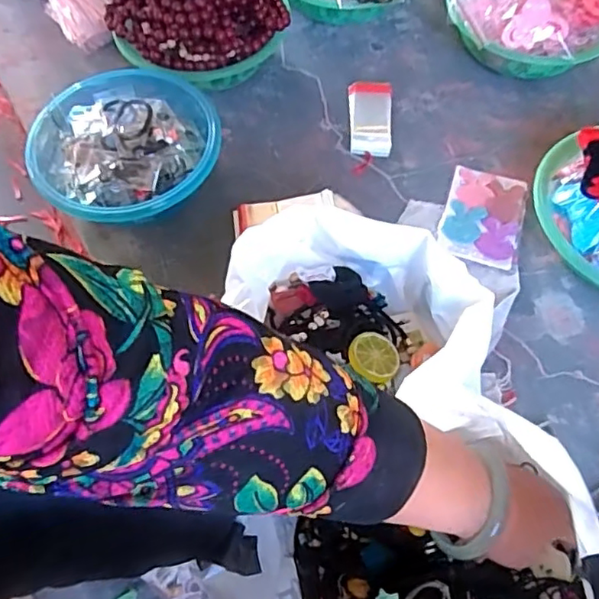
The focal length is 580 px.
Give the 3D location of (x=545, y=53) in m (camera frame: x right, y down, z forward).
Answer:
(0.327, -0.327, 0.777)

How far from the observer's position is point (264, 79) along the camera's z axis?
0.854 meters

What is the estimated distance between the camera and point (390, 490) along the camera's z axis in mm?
329

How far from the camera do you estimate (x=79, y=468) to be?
0.236 m

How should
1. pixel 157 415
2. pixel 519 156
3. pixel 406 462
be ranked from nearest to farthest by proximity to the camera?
pixel 157 415
pixel 406 462
pixel 519 156

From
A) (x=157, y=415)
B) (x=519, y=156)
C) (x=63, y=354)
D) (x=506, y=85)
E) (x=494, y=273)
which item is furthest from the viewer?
(x=506, y=85)

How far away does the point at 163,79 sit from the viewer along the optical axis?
2.493ft

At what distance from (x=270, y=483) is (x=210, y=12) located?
2.136ft

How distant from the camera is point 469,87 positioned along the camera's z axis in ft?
2.786

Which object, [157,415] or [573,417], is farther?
[573,417]

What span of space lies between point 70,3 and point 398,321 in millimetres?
678

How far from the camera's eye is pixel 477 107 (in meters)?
0.824

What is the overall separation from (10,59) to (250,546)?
80.4 cm

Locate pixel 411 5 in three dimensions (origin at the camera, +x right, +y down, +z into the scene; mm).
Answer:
(179, -469, 932)

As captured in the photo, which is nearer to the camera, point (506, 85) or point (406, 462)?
point (406, 462)

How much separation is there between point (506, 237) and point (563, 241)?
6.9cm

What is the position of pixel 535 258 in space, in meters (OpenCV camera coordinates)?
(0.284, -0.049, 0.704)

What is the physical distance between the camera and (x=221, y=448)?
0.277 metres

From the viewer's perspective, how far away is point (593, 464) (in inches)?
23.08

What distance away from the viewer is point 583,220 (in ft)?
2.068

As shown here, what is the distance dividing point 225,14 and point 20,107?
0.354 m

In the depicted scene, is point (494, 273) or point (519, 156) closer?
point (494, 273)
